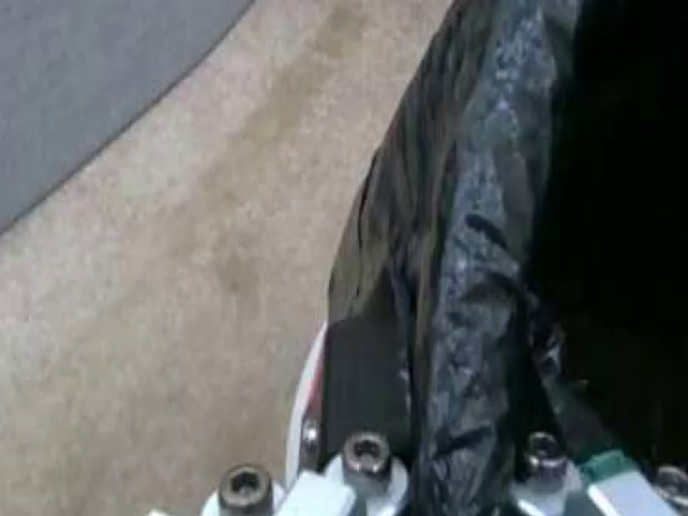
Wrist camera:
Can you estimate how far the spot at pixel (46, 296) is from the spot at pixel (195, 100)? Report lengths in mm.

I get 215mm.

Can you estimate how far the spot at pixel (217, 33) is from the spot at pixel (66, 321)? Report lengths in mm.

I get 290mm.

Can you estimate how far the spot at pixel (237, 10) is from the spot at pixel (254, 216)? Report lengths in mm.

I get 215mm.

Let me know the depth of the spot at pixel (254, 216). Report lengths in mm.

Somewhere near 559mm.

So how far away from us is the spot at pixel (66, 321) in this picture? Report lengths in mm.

The depth is 483mm.

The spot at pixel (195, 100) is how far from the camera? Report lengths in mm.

Maybe 627mm.

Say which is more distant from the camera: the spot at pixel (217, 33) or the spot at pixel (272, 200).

That would be the spot at pixel (217, 33).

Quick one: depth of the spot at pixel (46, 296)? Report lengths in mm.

I'd estimate 493mm.

